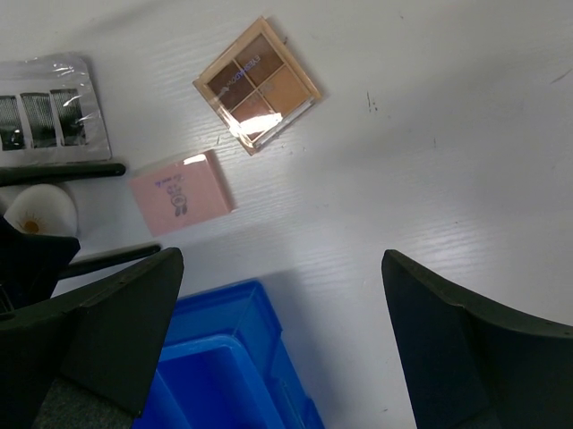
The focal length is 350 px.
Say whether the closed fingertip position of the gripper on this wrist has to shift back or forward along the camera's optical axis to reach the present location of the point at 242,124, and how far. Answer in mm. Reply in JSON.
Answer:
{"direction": "forward", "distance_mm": 111}

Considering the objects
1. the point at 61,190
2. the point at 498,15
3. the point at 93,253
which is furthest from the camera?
the point at 93,253

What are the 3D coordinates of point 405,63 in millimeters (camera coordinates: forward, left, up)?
(237, -75, 101)

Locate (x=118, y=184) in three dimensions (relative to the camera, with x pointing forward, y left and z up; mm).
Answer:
(294, 148, 23)

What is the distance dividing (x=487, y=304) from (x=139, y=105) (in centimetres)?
27.1

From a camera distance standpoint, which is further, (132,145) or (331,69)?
(132,145)

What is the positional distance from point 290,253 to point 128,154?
0.155 metres

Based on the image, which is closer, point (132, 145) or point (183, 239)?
point (132, 145)

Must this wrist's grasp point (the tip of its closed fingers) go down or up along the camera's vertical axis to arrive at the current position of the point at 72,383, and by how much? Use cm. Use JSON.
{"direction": "down", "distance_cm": 1.9}

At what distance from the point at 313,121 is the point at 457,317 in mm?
199

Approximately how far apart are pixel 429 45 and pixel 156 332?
23.4 cm

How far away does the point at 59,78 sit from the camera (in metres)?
0.271

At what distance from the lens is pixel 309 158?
0.873 ft

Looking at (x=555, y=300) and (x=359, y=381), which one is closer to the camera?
(x=555, y=300)

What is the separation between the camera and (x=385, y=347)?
30.8 centimetres

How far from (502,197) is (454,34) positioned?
0.391ft

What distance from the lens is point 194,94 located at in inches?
10.35

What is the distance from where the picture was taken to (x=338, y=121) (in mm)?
255

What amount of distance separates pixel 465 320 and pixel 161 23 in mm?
270

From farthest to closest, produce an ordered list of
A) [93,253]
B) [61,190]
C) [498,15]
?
[93,253], [61,190], [498,15]

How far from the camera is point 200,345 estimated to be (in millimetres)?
231

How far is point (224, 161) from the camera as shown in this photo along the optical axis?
0.903ft

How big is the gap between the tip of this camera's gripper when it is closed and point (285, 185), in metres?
0.132

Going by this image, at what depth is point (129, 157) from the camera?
0.936 feet

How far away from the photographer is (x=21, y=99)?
0.919ft

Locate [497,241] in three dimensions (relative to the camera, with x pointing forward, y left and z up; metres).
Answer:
(0.266, -0.155, -0.023)

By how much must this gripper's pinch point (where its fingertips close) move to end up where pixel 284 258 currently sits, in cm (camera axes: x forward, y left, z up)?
(14.5, 0.3, -2.0)
